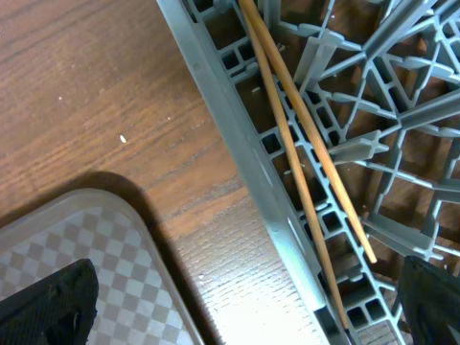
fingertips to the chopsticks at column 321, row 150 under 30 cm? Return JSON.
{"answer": true}
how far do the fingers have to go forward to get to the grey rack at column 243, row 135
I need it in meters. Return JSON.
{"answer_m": 0.061}
